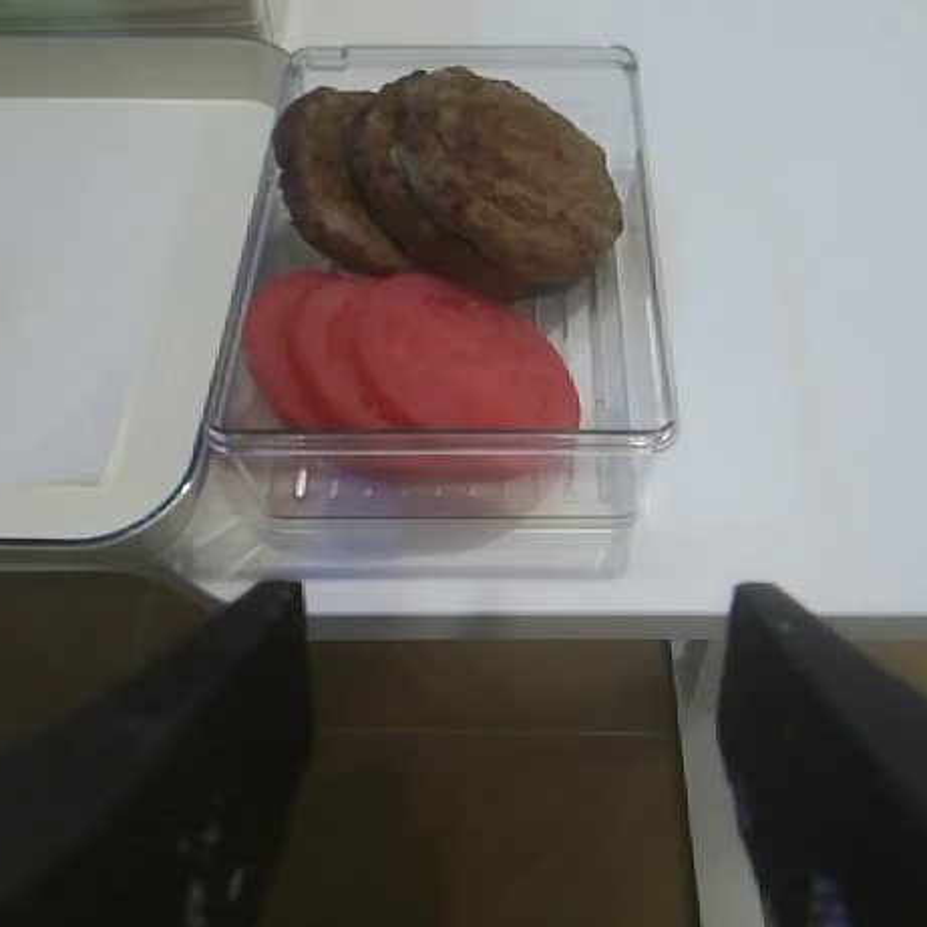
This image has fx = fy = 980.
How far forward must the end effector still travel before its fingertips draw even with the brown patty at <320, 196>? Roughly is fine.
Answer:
23 centimeters
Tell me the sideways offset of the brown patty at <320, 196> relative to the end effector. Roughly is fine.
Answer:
6 centimeters left
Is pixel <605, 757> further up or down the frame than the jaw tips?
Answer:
down
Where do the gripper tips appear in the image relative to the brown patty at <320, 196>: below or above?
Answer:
below
